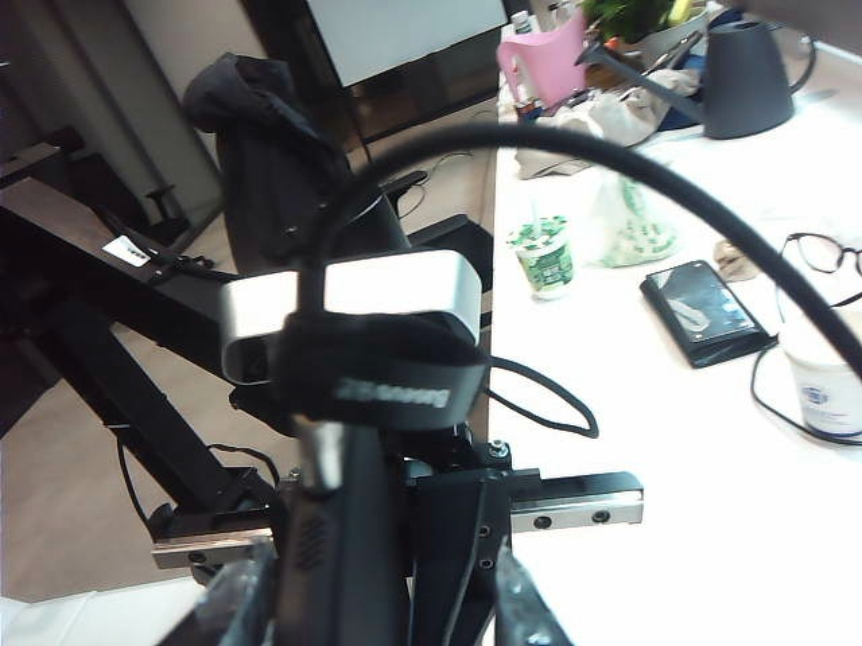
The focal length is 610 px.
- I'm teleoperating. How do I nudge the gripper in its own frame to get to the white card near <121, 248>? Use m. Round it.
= 0.17 to the left / 0.06 down / 0.24 forward
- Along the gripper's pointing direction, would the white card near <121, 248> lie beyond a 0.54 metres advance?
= no
